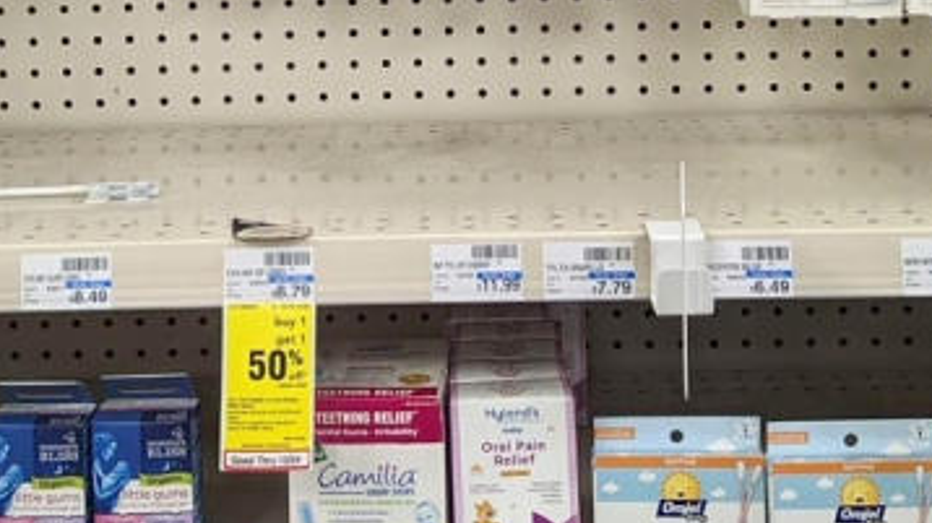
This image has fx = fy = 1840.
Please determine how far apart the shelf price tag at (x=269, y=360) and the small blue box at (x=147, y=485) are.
My estimate is 128 millimeters.
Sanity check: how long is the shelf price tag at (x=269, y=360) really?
It's about 122 millimeters long.
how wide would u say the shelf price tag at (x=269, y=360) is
I'd estimate 51 millimeters.
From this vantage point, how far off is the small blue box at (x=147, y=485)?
The camera is 1066 millimeters from the small blue box at (x=147, y=485).
